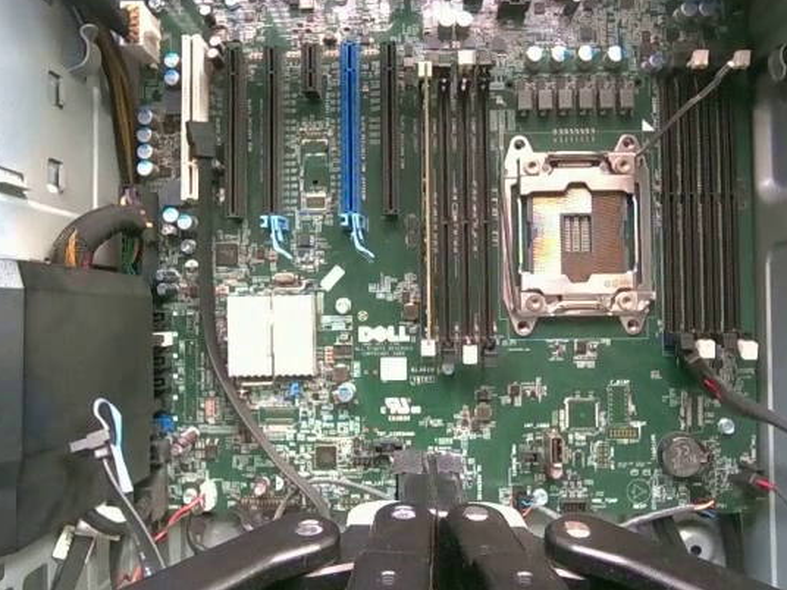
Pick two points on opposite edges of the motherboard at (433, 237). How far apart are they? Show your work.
True size ~ 30.8 cm
Edge pixels: (160, 252), (750, 221)
Apparent size = sqrt((750 - 160)**2 + (252 - 221)**2) = 591 px
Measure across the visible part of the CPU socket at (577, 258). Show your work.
True size ~ 8.4 cm
Edge pixels: (576, 152), (578, 316)
Apparent size = sqrt((578 - 576)**2 + (316 - 152)**2) = 164 px
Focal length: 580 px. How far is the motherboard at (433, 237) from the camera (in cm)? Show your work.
Depth = focal length * true size / apparent size = 580 * 30.8 / 591 = 30.2 cm
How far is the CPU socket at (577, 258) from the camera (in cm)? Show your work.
Depth = focal length * true size / apparent size = 580 * 8.4 / 164 = 29.7 cm
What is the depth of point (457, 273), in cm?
29.8
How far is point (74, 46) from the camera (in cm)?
26.6
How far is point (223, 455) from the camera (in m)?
0.304
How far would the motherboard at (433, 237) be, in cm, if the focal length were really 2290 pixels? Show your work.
Depth = focal length * true size / apparent size = 2290 * 30.8 / 591 = 119.3 cm
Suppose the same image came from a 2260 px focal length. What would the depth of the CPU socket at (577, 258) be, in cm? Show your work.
Depth = focal length * true size / apparent size = 2260 * 8.4 / 164 = 115.8 cm
